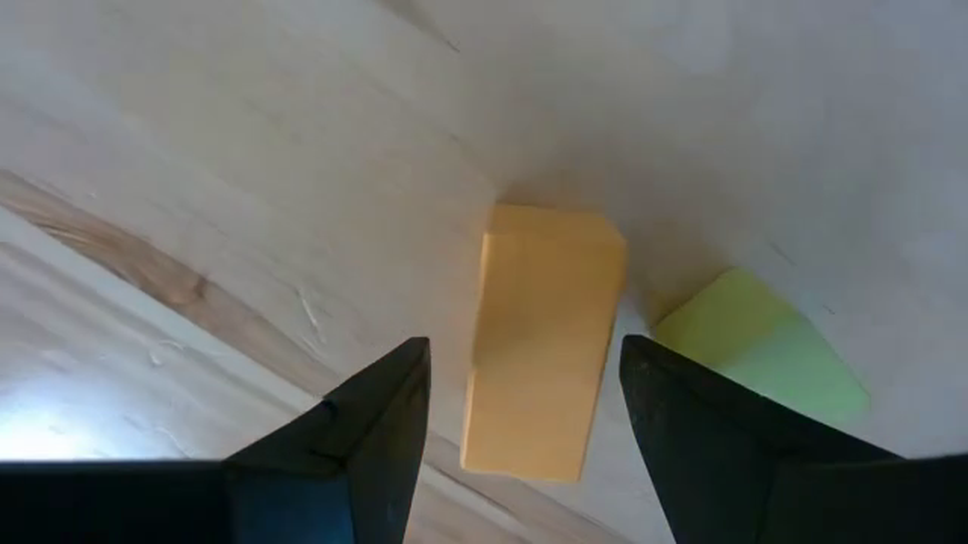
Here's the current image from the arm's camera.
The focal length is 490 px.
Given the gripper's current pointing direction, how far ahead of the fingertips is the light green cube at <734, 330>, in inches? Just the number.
0.5

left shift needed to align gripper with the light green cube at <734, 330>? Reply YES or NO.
NO

